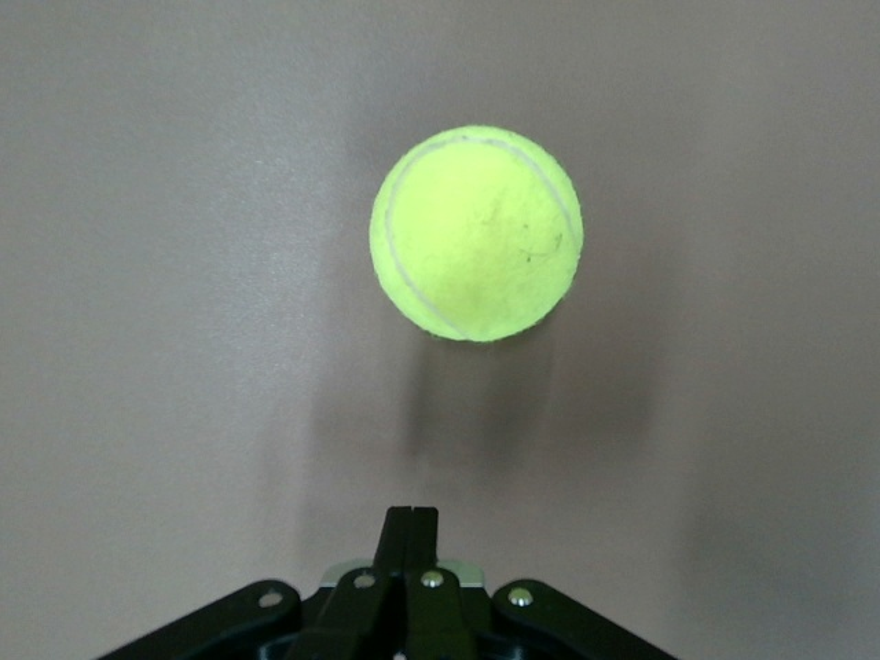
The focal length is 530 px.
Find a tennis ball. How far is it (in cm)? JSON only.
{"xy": [475, 226], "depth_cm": 14.9}
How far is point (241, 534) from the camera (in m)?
0.20
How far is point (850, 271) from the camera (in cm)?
21.2
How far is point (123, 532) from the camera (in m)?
0.20
